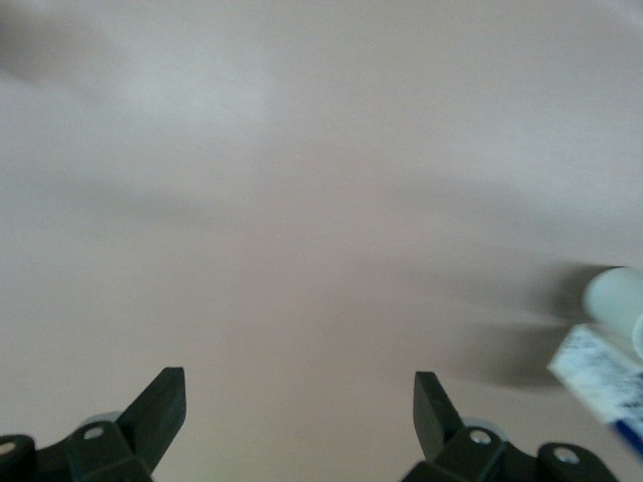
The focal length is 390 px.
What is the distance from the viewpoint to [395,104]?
44.1 cm

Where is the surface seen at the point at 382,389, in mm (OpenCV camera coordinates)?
(79, 198, 535)

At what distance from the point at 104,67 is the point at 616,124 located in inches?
23.09

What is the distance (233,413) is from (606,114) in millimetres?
605

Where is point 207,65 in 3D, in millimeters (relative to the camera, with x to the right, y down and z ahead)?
(-133, -205, 441)

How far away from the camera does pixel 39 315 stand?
1.758 ft

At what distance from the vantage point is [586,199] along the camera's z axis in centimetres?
45.6

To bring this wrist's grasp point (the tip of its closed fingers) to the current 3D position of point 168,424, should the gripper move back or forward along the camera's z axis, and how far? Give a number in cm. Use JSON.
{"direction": "back", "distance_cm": 2.8}

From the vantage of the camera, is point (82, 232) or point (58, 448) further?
point (82, 232)

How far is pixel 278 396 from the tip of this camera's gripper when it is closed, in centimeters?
41.5

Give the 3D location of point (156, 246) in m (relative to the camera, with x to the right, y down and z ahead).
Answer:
(-0.217, 0.002, 0.500)

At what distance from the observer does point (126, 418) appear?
0.117 metres

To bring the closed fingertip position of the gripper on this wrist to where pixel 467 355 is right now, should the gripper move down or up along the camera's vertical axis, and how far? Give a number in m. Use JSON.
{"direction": "down", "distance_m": 0.085}

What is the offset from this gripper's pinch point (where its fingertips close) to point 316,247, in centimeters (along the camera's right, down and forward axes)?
(0.1, -5.9, 32.4)

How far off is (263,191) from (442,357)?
319mm

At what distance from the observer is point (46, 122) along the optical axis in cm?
46.7

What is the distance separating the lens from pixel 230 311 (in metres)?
0.518

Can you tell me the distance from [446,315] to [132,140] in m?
0.448

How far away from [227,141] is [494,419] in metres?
0.514

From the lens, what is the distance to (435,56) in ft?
1.397

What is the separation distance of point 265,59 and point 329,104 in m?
0.087

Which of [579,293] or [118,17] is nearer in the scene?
[118,17]

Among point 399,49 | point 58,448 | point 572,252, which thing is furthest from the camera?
point 572,252

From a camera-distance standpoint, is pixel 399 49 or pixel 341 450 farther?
pixel 341 450

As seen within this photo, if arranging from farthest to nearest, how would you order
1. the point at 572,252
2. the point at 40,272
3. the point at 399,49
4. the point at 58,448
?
the point at 40,272 → the point at 572,252 → the point at 399,49 → the point at 58,448

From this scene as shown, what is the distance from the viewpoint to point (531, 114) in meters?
0.435

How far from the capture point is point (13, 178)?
48.7cm
